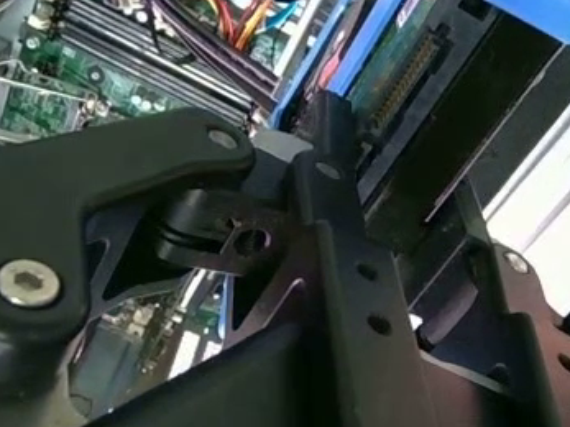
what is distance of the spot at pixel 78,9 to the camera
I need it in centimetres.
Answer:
40.4 centimetres
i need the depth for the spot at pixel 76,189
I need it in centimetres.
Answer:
8.6 centimetres
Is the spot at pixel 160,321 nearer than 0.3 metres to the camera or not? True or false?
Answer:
false
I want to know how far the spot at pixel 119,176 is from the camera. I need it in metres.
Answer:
0.092 metres
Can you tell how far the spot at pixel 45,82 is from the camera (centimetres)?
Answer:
43.4 centimetres
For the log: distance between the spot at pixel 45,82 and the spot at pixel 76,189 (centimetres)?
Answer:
38.2 centimetres
